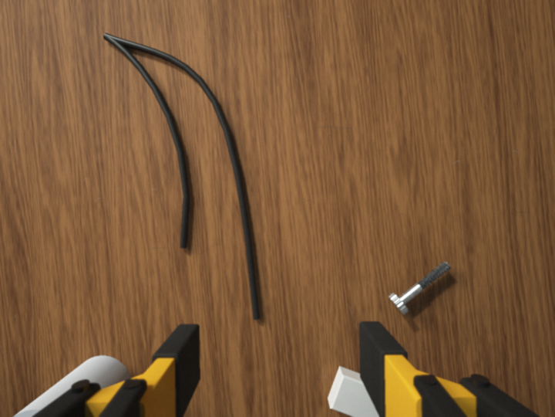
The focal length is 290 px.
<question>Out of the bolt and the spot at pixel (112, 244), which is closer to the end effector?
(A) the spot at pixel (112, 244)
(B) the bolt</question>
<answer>(B)</answer>
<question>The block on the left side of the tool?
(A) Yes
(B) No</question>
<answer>(B)</answer>
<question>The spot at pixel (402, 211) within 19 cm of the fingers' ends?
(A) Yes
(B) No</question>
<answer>(A)</answer>
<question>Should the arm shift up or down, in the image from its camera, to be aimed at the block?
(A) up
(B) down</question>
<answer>(B)</answer>
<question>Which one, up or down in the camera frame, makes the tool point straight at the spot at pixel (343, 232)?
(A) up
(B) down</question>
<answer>(A)</answer>
